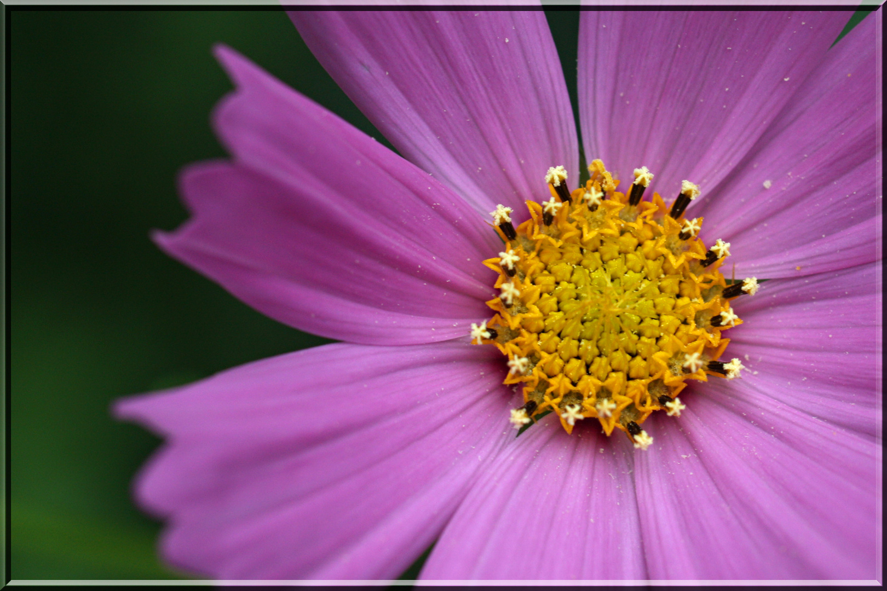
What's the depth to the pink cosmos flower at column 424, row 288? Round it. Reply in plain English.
5cm from the camera.

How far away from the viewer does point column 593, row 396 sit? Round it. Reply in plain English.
5cm or so.

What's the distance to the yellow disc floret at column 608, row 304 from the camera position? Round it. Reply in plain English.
About 5cm from the camera.

